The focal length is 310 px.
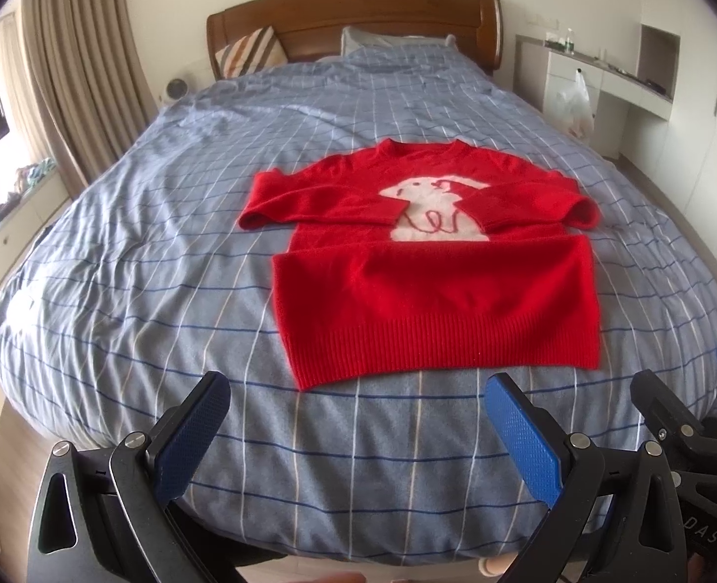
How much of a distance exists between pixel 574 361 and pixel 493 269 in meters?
0.120

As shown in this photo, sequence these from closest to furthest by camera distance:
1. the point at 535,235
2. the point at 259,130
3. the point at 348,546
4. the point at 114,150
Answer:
the point at 348,546
the point at 535,235
the point at 259,130
the point at 114,150

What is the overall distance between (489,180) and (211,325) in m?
0.430

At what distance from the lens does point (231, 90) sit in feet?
3.372

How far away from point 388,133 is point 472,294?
1.437ft

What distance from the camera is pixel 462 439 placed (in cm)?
21.2

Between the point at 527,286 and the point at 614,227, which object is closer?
the point at 527,286

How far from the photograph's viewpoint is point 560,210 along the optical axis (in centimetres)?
34.7

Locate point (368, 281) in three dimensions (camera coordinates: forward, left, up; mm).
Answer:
(280, -9, 9)

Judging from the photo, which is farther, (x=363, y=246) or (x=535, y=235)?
(x=535, y=235)

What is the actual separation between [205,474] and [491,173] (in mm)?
542

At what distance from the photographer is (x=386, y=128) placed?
0.589m

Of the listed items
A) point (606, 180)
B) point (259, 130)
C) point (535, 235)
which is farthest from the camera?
point (259, 130)

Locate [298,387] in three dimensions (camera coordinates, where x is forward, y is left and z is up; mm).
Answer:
(235, 48, -78)

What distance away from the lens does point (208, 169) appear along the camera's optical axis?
21.00 inches

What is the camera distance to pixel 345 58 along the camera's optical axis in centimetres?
120.7

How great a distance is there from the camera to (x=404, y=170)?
460mm

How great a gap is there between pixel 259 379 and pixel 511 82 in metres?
2.237

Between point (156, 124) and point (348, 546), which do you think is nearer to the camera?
point (348, 546)

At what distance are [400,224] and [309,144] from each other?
346mm

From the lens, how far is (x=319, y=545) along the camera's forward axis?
7.63 inches

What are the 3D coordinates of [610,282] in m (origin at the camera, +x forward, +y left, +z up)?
(0.277, -0.304, 0.010)

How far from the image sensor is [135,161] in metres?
0.670
